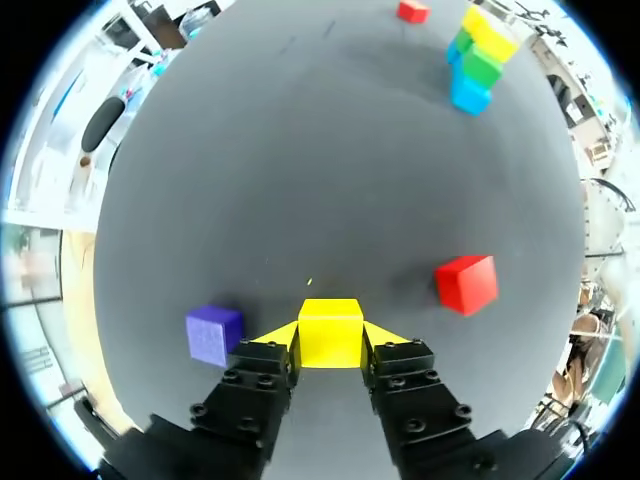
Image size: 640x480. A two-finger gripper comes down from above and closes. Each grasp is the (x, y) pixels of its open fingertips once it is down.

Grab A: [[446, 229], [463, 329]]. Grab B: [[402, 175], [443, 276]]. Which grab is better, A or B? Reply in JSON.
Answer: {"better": "A", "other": "finger_hits_object"}

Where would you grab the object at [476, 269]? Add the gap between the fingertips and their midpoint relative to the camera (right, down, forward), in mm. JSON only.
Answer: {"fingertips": [[452, 239], [466, 319]], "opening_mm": 62, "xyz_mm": [93, 26, 128]}

